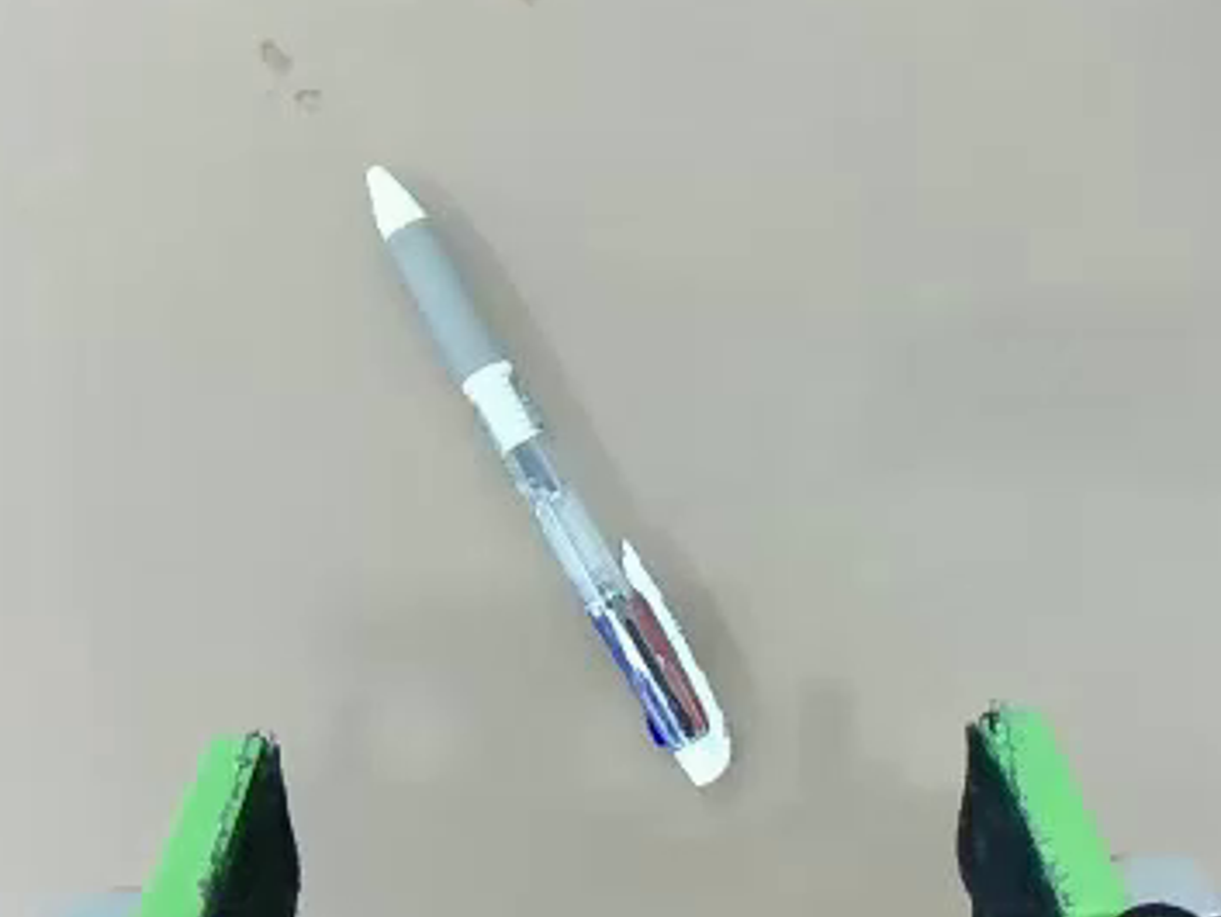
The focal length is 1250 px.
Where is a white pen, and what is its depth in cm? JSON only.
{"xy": [534, 479], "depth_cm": 24.2}
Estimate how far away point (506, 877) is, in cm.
24.1
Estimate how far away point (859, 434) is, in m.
0.242
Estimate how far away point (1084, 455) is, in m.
0.235
